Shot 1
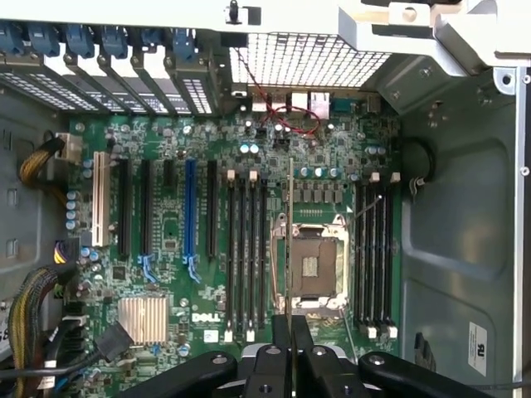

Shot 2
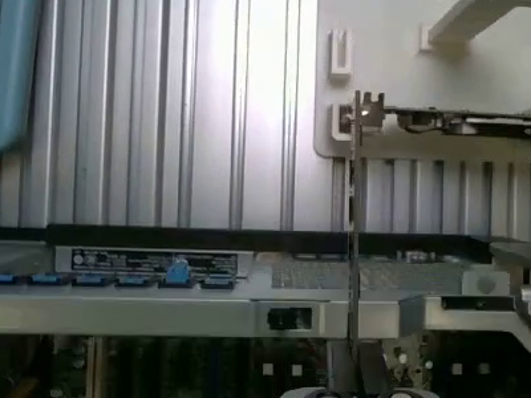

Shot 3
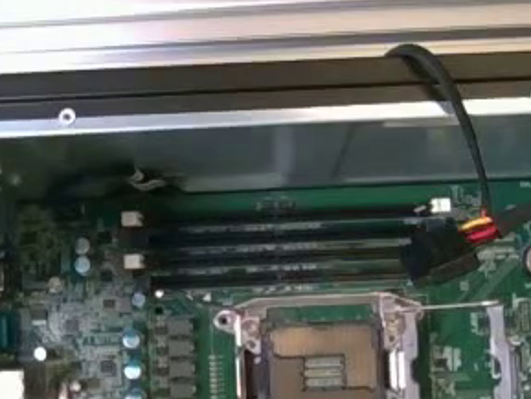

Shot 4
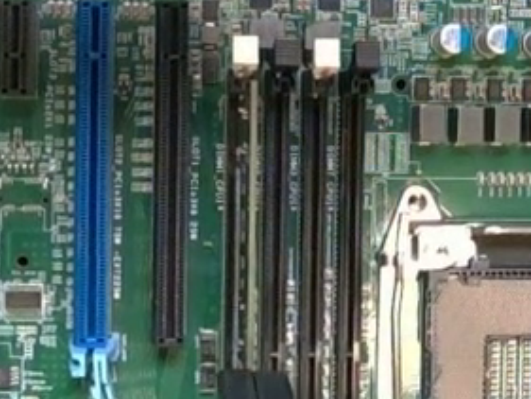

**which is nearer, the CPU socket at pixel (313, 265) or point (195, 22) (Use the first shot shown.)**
point (195, 22)

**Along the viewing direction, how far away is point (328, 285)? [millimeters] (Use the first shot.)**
321

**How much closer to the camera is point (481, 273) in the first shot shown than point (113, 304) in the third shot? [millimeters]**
146

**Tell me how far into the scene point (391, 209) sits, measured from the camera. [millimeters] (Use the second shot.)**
408

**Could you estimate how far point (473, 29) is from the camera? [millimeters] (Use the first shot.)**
178

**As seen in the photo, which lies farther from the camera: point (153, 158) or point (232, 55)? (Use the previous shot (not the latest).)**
point (232, 55)

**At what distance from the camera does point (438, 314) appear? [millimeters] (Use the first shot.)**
265

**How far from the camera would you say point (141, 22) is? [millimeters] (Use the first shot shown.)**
163

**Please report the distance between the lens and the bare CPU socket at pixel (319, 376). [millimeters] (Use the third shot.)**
348

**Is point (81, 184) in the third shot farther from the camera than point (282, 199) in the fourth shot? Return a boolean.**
true

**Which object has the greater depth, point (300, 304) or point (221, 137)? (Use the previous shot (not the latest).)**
point (300, 304)

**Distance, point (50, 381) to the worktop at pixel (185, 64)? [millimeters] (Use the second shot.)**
251

